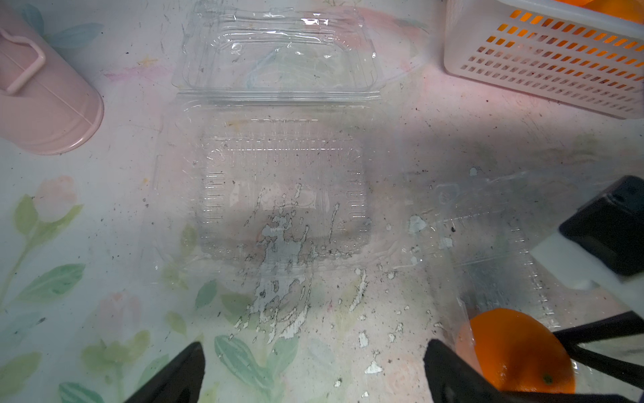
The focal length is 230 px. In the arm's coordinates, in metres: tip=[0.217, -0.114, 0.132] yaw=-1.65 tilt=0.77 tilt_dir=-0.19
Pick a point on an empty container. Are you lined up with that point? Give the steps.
Empty container: pixel (279, 195)
Spot straight below the gripper: (300, 312)
Offset right in the picture ≈ -0.025 m
Offset up in the picture ≈ 0.109 m
Picture right, in the arm's axes = (cos(yaw), sin(yaw)) = (cos(-1.65), sin(-1.65)) = (-0.079, -0.997)
Picture up, in the arm's axes = (-sin(yaw), cos(yaw)) = (0.997, -0.079)
Move = offset right · picture right + offset up · picture up = -0.025 · (-0.079, -0.997) + 0.109 · (0.997, -0.079) = (0.111, 0.016) m
New position = tip + move = (0.217, -0.114) + (0.111, 0.016) = (0.328, -0.098) m
Distance to move = √(0.111² + 0.016²) = 0.112 m
Lined up (within 0.02 m)? 0.112 ≥ 0.02, so no
